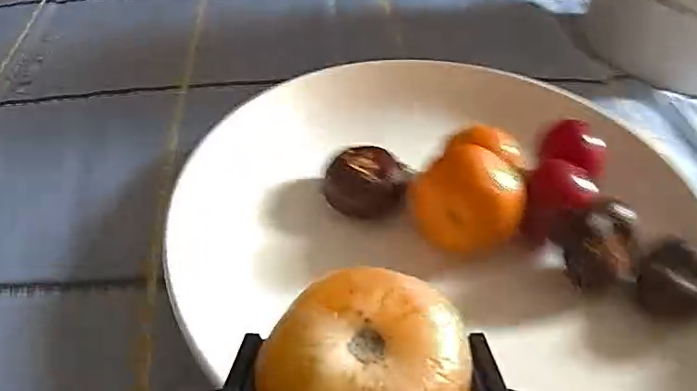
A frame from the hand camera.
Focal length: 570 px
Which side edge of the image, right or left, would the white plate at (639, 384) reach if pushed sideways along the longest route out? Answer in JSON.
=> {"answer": "left"}
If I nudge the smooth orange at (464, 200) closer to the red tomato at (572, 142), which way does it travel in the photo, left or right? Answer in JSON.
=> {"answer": "right"}
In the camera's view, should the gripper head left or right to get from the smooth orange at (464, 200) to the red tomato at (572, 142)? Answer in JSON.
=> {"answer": "right"}
